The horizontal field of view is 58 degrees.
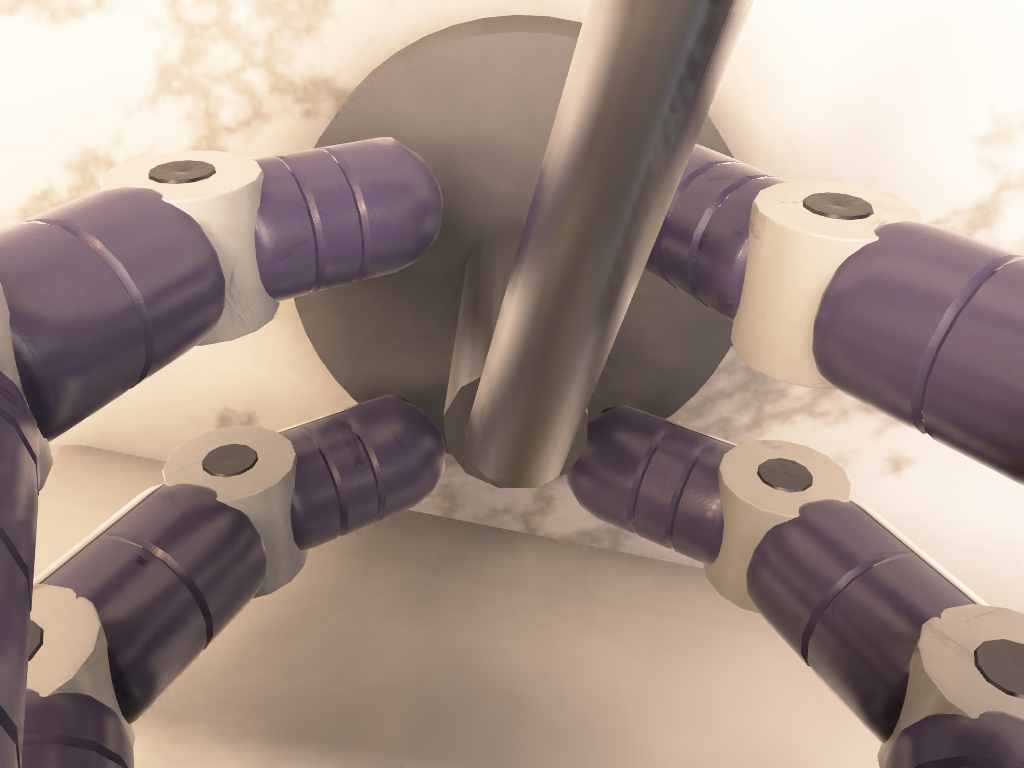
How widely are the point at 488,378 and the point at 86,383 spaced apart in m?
0.057

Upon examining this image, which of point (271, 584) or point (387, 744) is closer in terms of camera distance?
point (271, 584)

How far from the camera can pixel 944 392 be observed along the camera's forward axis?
0.124 metres

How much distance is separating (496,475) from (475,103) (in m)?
0.088

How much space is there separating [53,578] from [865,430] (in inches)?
8.22

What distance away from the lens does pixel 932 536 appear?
28.3 cm

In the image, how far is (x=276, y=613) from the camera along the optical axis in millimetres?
235

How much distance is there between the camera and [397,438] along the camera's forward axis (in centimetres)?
19.7

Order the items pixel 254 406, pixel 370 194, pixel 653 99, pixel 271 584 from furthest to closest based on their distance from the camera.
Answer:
1. pixel 254 406
2. pixel 271 584
3. pixel 370 194
4. pixel 653 99

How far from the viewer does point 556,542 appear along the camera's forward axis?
0.285 m

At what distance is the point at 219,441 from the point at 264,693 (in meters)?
0.065

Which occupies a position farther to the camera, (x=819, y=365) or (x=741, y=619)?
(x=741, y=619)

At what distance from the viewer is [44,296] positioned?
0.120 meters

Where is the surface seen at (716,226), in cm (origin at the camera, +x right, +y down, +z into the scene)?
(3.4, -2.6, 15.4)

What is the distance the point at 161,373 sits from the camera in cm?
25.8

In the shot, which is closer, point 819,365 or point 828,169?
point 819,365

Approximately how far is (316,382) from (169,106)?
81mm

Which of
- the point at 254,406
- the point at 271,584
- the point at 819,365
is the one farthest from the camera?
the point at 254,406

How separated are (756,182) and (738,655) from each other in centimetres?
15.6

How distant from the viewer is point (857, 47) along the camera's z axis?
210 mm

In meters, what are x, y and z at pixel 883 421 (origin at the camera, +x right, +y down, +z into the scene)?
(0.105, 0.011, 0.262)

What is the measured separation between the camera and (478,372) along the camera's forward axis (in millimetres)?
159

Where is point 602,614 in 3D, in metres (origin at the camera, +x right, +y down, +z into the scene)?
(0.026, 0.066, 0.263)
